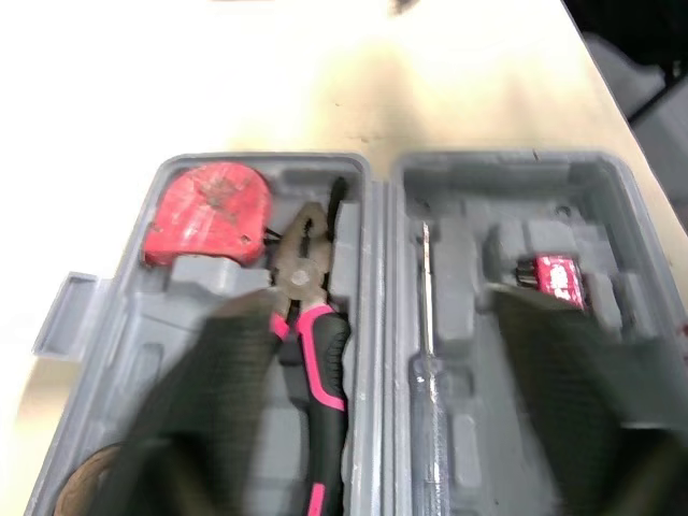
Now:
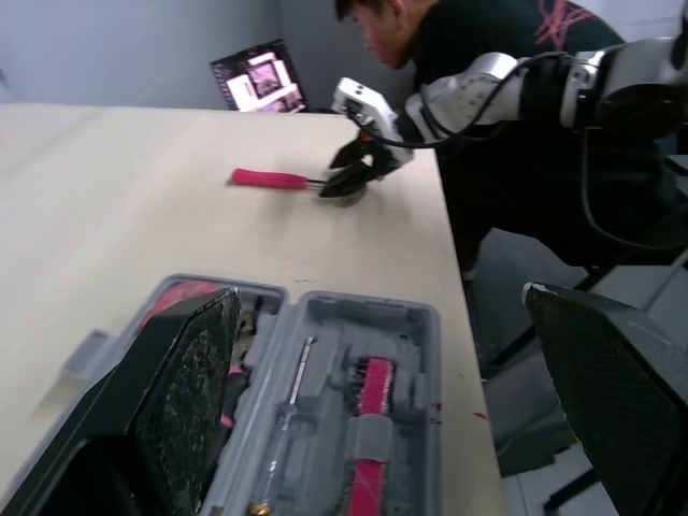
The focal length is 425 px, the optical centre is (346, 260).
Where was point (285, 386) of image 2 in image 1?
[413, 324]
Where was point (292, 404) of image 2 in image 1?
[432, 353]
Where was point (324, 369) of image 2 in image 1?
[467, 285]
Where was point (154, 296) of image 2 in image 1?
[151, 198]
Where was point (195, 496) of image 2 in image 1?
on the gripper
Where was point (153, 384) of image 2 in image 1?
on the gripper
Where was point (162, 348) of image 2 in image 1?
on the gripper
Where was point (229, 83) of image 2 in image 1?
out of view
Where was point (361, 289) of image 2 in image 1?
[470, 139]
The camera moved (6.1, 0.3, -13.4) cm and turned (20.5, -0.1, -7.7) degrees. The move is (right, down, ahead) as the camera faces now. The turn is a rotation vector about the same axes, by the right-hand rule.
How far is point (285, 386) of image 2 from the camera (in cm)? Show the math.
Same point in image 1: (413, 324)
Lens distortion: small
Without the rotation = (413, 324) rotated by (-20.5, 0.1, 7.7) degrees = (401, 506)
Parallax in y = 506 - 386 = 120 px
Pixels from centre = 506 - 260 = 246 px
Depth = (focal length * move down - pixels from centre * move ahead) / parallax = (425 * 0.3 - 246 * (-13.4)) / 120 = (127.5 - (-3296.4)) / 120 = 3423.9 / 120 = 28.5 cm
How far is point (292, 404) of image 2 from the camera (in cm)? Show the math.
Same point in image 1: (432, 353)
Lens distortion: small
Without the rotation = (432, 353) rotated by (-20.5, 0.1, 7.7) degrees = (420, 548)
Parallax in y = 548 - 404 = 144 px
Pixels from centre = 548 - 260 = 288 px
Depth = (focal length * move down - pixels from centre * move ahead) / parallax = (425 * 0.3 - 288 * (-13.4)) / 144 = (127.5 - (-3859.2)) / 144 = 3986.7 / 144 = 27.7 cm
